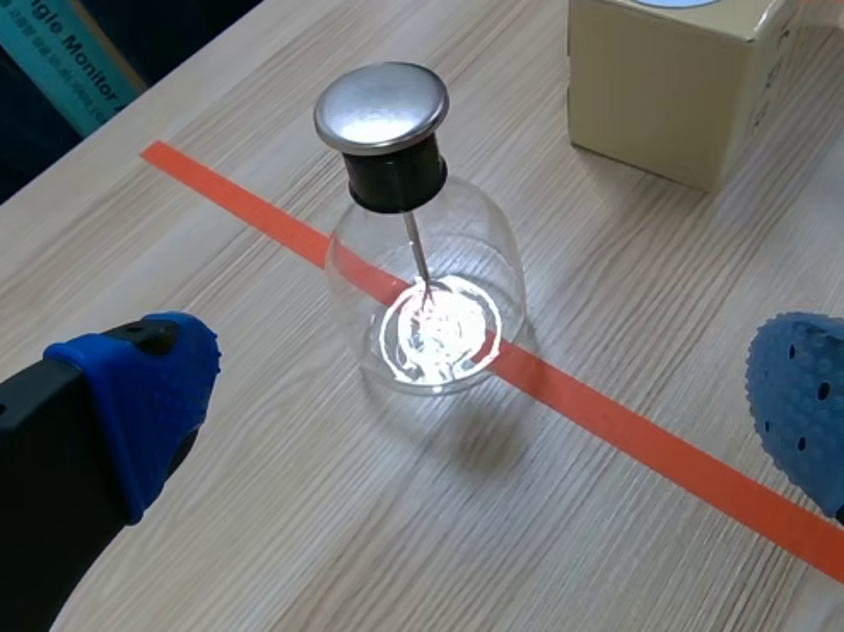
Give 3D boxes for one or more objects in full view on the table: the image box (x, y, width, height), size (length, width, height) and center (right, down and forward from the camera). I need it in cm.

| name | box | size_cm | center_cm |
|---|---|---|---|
| clear glass bottle | [314, 63, 212, 332] | [8.3, 5.9, 15.5] | [-0.2, -2.3, 29.6] |

